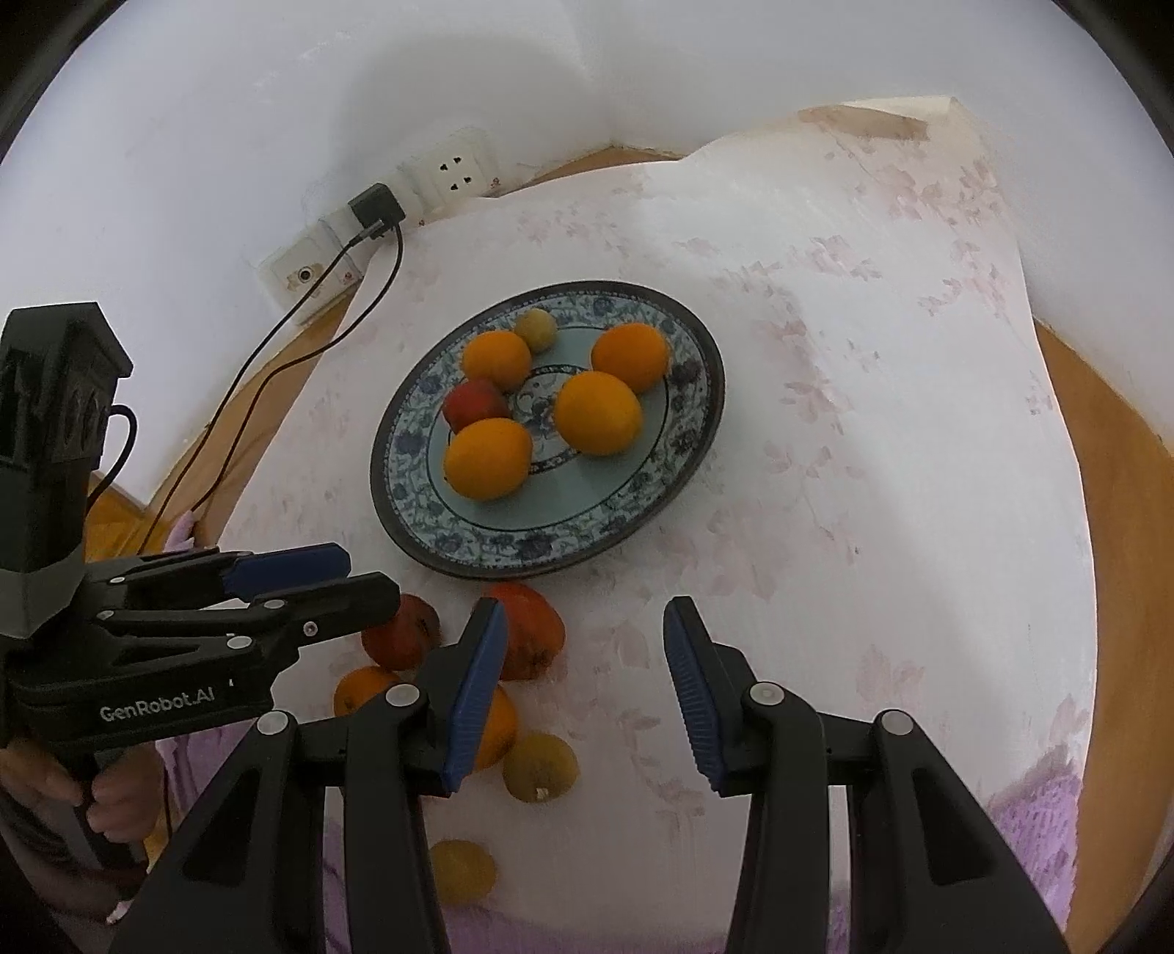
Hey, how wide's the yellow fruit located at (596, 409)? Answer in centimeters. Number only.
3

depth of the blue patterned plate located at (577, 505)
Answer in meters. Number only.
0.18

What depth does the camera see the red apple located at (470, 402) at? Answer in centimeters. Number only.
19

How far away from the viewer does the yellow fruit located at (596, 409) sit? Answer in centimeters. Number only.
17

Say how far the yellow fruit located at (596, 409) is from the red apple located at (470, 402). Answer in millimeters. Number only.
61

